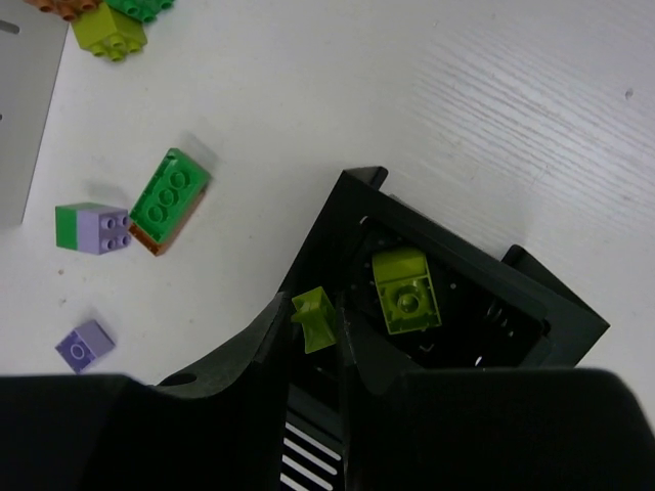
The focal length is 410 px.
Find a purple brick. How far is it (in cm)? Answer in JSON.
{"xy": [87, 343], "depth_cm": 33.0}
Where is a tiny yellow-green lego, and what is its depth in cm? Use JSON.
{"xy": [105, 31], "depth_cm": 26.0}
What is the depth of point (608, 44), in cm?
22.5
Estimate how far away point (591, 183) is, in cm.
24.1
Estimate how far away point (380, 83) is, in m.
0.26
